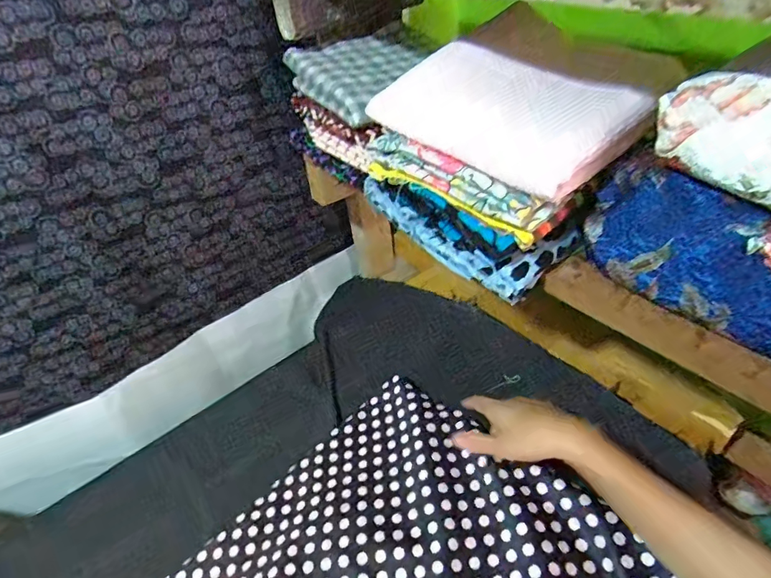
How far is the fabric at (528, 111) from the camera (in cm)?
40.4
